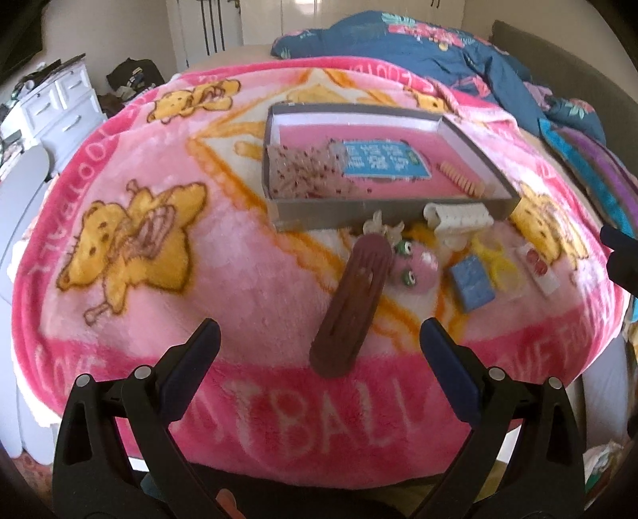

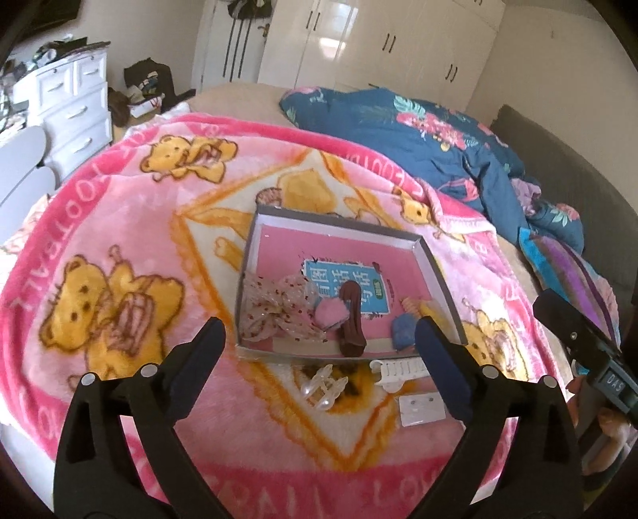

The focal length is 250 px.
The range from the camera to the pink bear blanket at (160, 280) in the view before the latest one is 17 centimetres.
